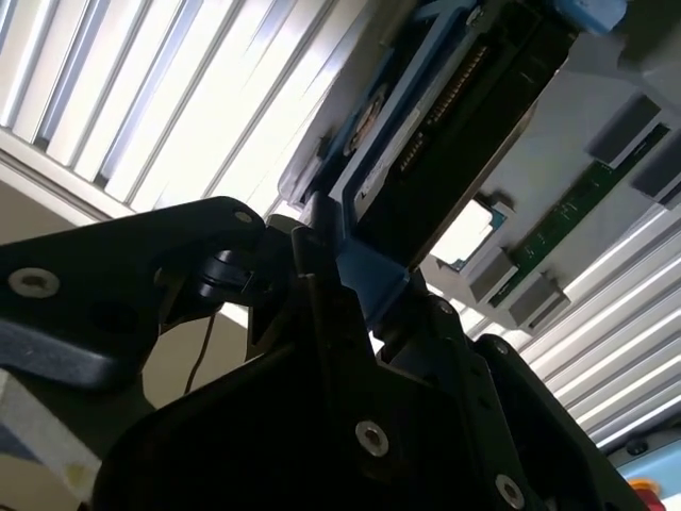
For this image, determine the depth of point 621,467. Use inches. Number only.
13.9
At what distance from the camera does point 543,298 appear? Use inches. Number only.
11.0
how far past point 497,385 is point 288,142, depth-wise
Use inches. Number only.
6.0
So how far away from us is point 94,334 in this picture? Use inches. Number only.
2.5
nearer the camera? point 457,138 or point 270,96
point 457,138
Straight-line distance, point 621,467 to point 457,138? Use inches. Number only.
15.0
